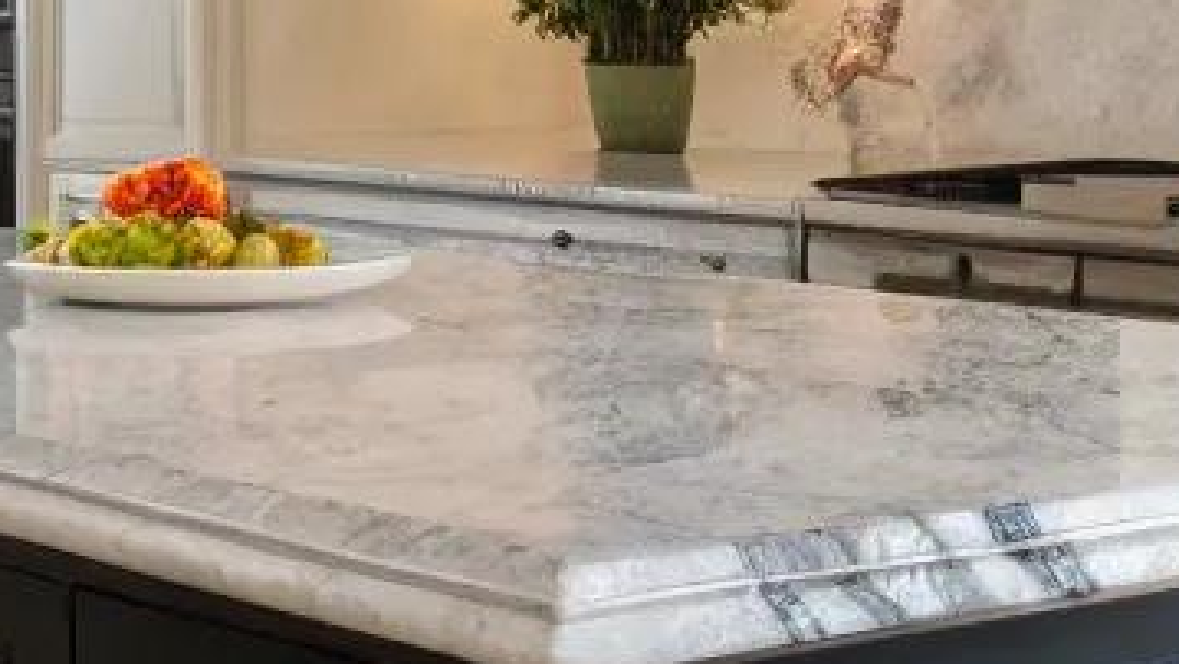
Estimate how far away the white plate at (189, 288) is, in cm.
277.7
